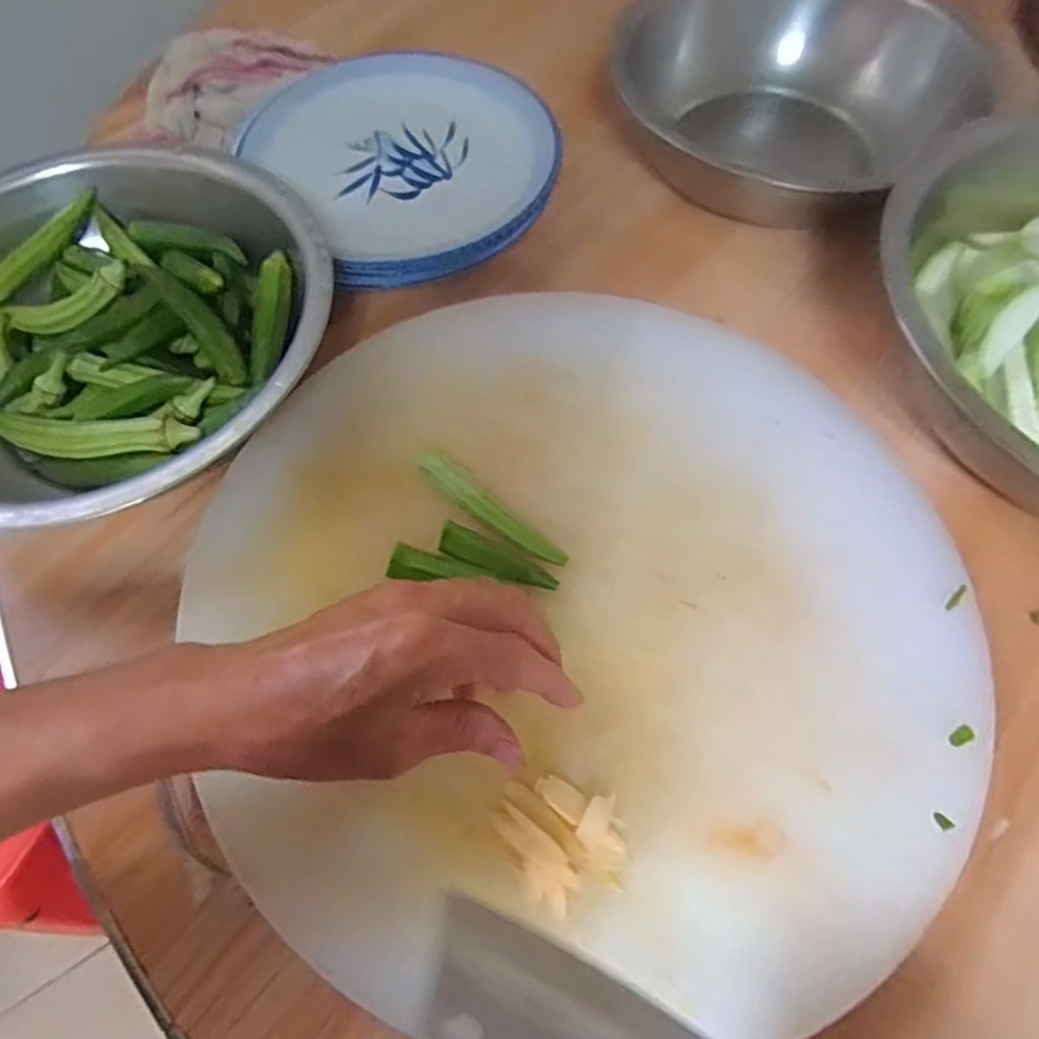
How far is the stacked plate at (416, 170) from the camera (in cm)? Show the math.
Opposite edges: (232, 152), (562, 152)
Real span ≈ 25.9 cm
Span in pixels = 562 - 232 = 330 px
Focal length ≈ 680 px
Depth = focal length * real span / span in pixels = 680 * 25.9 / 330 = 53.4 cm
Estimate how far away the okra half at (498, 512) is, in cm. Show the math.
Opposite edges: (423, 451), (556, 565)
Real span ≈ 9.8 cm
Span in pixels = sqrt((556 - 423)^2 + (565 - 451)^2) = 175 px
Depth = focal length * real span / span in pixels = 680 * 9.8 / 175 = 38.1 cm
